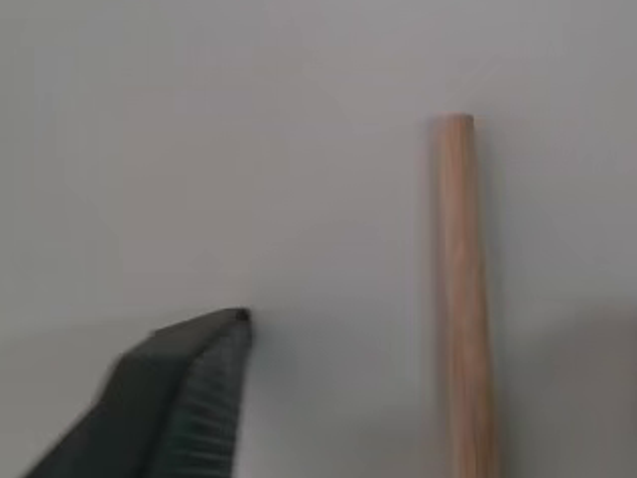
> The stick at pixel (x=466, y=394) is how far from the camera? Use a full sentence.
The camera sees the stick at pixel (x=466, y=394) at a depth of 9.8 cm.
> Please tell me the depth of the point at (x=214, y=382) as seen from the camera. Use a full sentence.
The point at (x=214, y=382) appears at a camera distance of 9.0 cm.
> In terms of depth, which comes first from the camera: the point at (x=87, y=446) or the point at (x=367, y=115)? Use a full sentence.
Checking the point at (x=87, y=446) against the point at (x=367, y=115), the one with less depth is the point at (x=87, y=446).
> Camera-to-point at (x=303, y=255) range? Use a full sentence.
The depth of the point at (x=303, y=255) is 10.2 cm.
